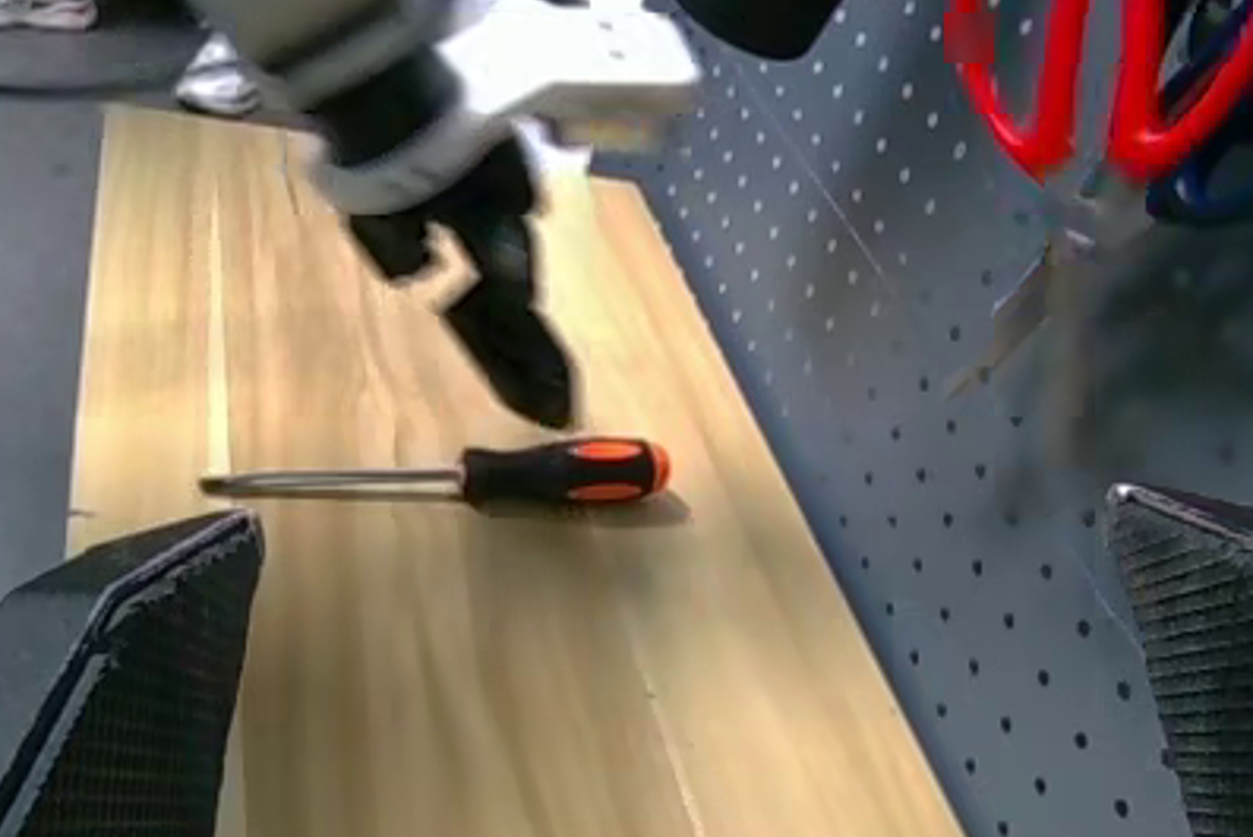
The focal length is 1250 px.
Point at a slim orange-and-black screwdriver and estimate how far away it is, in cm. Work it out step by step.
Pixel: (594, 469)
Endpoints: (210, 493), (667, 467)
Size in the image = √((667 - 210)² + (493 - 467)²) = 458 px
Physical size ≈ 17.3 cm
Distance from the camera = focal length × physical size / size in the image = 1250 × 17.3 / 458 = 47.2 cm
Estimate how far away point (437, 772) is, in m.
0.385
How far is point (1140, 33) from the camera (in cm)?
29.9
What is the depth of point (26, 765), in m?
0.065
